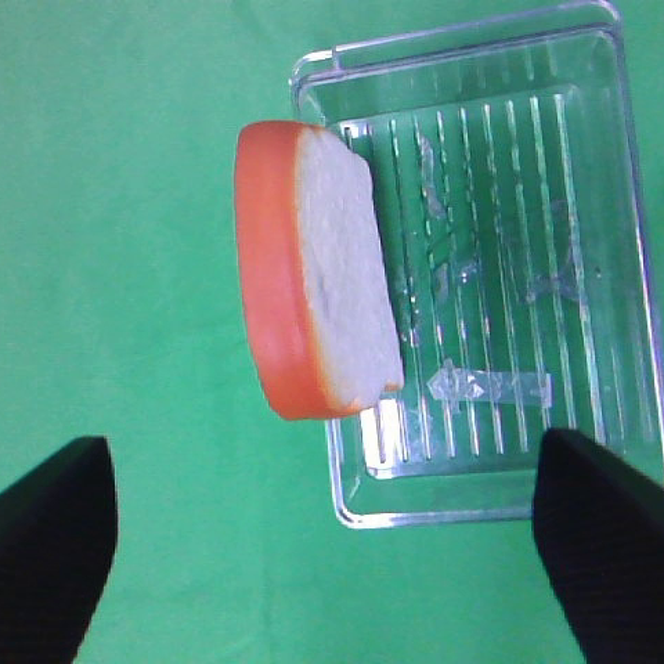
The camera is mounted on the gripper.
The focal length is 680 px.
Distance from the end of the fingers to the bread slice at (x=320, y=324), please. 87 mm
